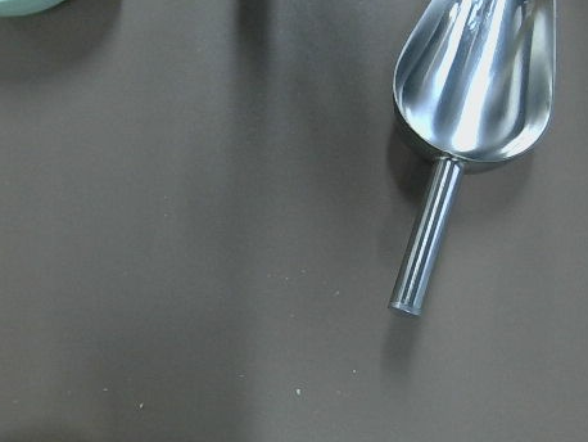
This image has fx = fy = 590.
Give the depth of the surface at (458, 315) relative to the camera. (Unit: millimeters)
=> 370 millimeters
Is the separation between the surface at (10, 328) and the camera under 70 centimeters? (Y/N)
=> Y
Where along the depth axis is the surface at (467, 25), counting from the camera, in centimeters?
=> 38 centimeters
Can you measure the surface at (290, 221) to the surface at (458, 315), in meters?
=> 0.12 meters
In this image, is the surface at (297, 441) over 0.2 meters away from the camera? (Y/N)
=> Y
